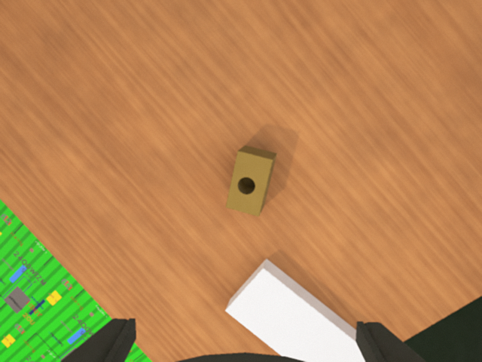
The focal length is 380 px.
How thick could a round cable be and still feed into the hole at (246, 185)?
1.9cm

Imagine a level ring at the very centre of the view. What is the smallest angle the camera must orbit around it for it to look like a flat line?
72 deg

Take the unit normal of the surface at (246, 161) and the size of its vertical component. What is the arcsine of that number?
90 deg

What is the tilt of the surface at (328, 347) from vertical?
90 deg

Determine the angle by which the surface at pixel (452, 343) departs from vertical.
0 deg

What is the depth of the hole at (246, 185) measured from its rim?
3.1cm

